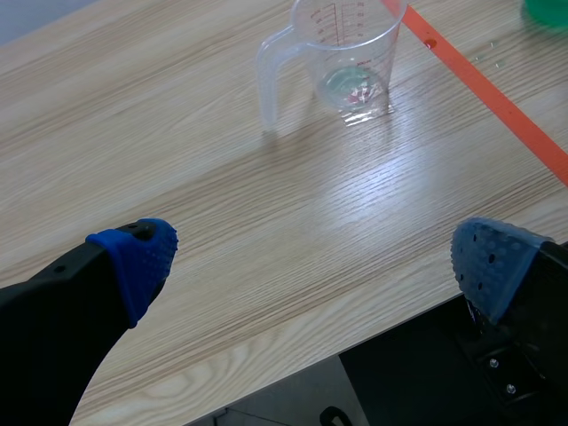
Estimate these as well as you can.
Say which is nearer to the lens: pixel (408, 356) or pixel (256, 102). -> pixel (256, 102)
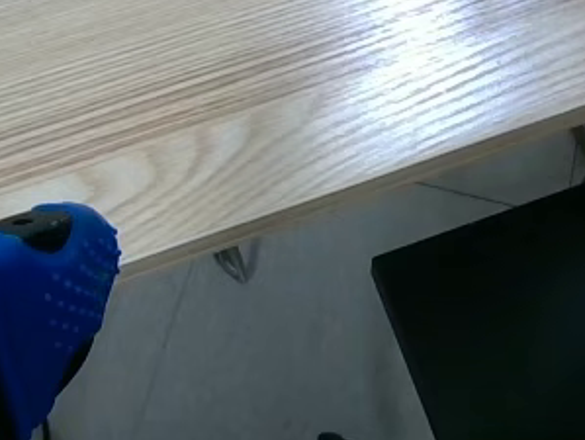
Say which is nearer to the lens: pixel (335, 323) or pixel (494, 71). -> pixel (494, 71)
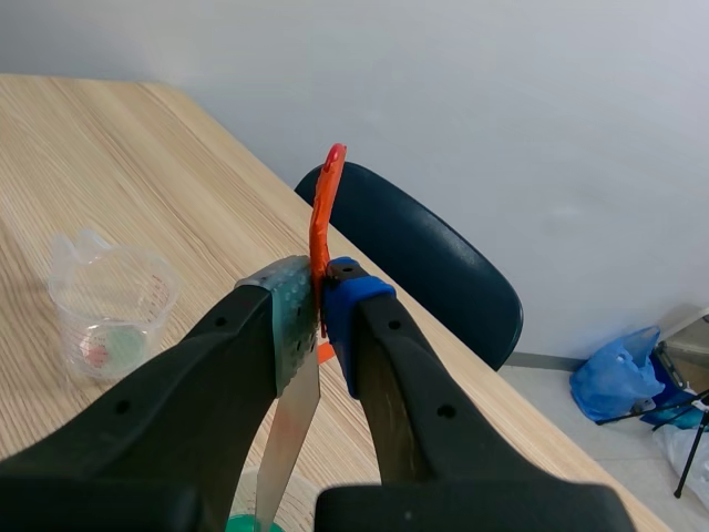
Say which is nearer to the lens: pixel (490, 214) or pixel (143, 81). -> pixel (143, 81)
